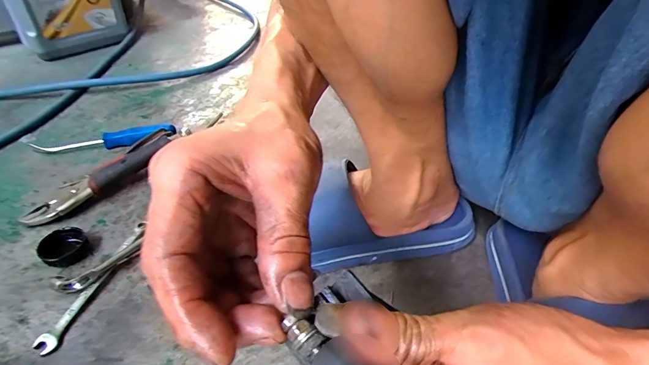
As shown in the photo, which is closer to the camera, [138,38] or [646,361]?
[646,361]

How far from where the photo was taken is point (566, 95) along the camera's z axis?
211 millimetres

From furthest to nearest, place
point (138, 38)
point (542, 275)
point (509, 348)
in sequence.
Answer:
point (138, 38) > point (542, 275) > point (509, 348)

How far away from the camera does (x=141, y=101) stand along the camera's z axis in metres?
0.68

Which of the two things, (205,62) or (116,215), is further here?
(205,62)

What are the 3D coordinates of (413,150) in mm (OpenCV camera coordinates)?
(77, -27, 325)

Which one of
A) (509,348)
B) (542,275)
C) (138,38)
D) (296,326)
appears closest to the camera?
(509,348)

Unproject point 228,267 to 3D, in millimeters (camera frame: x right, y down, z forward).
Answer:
(-49, 44, 193)

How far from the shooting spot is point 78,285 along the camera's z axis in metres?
0.37

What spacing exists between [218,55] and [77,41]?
0.28 meters

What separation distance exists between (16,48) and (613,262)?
3.424 feet

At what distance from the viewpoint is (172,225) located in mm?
148

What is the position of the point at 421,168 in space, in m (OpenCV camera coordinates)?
(0.089, -0.013, 0.346)

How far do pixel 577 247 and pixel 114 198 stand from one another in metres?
0.49

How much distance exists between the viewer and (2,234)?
429mm

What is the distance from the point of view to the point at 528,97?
25.9 cm

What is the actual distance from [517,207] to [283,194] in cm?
23.6

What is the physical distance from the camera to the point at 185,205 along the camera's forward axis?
0.15 meters

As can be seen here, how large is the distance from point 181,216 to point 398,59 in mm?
136

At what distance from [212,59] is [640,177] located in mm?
819

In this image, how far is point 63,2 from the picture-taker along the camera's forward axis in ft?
2.48

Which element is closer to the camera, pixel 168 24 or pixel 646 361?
pixel 646 361

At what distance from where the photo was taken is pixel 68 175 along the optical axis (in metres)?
0.52
